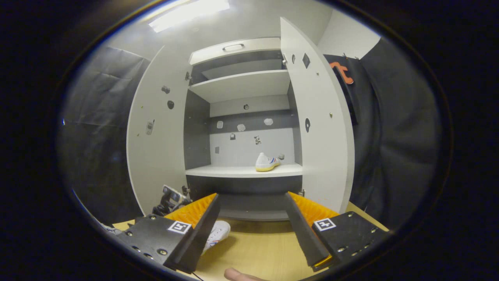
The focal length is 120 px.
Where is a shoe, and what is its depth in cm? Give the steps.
Pixel: (266, 164)
Edge pixels: (256, 160), (274, 167)
Size in the image = sqrt((274 - 256)^2 + (167 - 160)^2) = 19 px
Actual size: about 7.3 cm
Distance = focal length * actual size / size in the image = 120 * 7.3 / 19 = 46.1 cm
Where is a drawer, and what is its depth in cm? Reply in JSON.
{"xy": [222, 50], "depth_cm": 46.2}
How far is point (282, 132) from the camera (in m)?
0.68
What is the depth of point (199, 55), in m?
0.48
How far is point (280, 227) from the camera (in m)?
0.41
